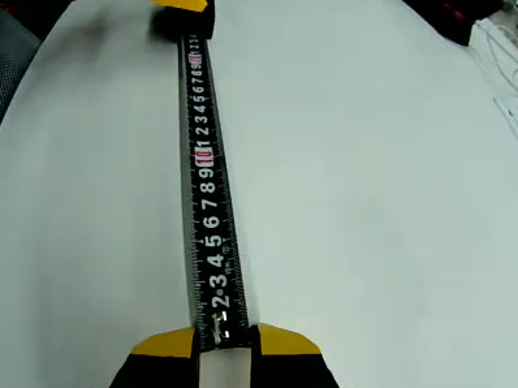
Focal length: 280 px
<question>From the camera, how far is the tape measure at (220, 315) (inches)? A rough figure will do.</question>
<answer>4 inches.</answer>
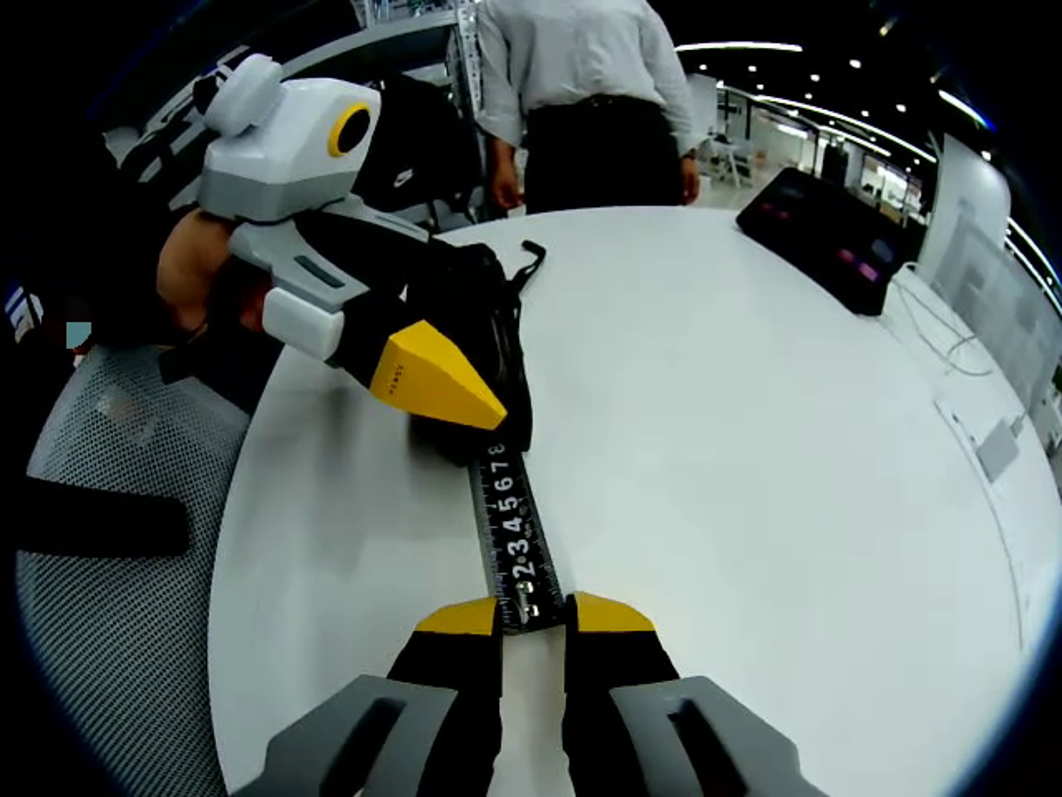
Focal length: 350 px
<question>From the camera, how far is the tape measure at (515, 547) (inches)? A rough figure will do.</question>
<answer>5 inches.</answer>
